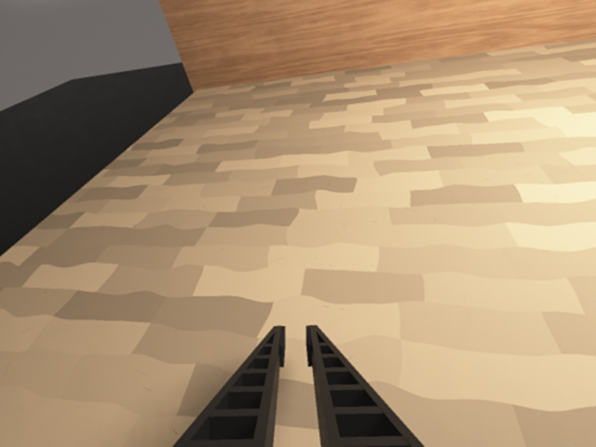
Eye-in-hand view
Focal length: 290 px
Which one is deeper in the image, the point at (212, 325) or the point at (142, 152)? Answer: Probably the point at (142, 152).
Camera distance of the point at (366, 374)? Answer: 157 mm or so.
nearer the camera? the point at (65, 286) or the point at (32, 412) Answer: The point at (32, 412) is closer.
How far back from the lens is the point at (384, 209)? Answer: It's roughly 254 mm from the lens.
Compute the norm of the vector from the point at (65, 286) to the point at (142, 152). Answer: Straight line: 251 mm.
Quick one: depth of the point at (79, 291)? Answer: 240 mm or so.
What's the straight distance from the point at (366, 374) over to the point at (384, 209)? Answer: roughly 141 mm
